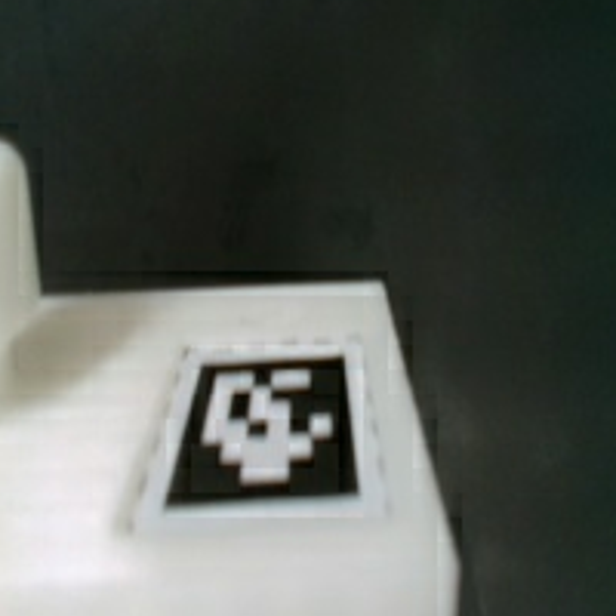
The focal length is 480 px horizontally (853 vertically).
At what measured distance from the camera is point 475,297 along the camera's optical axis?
5.53 inches

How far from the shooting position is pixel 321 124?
0.427 feet

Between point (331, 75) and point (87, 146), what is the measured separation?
65 mm

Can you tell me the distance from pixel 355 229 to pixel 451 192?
27 mm

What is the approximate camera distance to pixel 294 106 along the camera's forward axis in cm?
12.9

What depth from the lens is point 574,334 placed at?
0.471ft

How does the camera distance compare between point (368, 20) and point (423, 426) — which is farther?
point (423, 426)

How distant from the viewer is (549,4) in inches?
4.96

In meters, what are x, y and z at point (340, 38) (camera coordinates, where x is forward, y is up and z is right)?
(0.126, 0.040, 0.008)

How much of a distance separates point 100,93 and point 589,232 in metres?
0.136

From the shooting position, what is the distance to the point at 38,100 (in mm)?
127

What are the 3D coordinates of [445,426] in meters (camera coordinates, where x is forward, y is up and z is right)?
(0.148, -0.020, 0.042)

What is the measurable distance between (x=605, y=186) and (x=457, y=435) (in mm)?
58

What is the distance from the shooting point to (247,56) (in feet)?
0.415

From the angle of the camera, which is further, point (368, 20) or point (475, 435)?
point (475, 435)

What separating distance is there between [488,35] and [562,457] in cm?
7.8

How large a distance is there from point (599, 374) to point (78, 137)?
0.504 ft

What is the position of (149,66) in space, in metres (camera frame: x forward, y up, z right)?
(0.126, 0.035, -0.041)

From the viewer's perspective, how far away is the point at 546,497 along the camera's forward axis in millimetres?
154

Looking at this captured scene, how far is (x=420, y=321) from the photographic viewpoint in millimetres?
141
